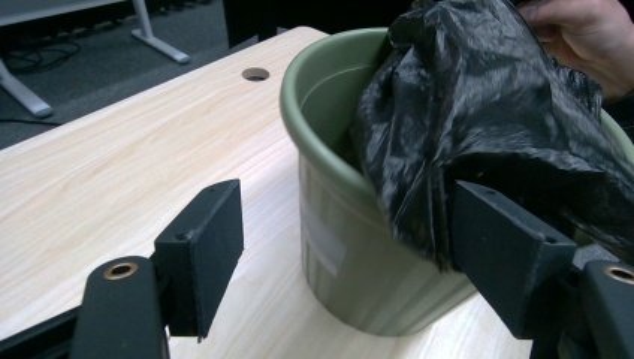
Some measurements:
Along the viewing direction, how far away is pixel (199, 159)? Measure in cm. 42.3
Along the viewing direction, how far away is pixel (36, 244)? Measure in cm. 32.0
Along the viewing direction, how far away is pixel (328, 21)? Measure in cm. 155.9
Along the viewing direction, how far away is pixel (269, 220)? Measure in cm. 36.7
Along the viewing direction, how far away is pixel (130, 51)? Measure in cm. 191.0
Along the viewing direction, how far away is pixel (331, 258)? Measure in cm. 22.7
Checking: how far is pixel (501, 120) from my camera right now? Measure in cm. 14.1
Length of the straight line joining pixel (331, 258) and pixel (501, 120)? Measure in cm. 13.8
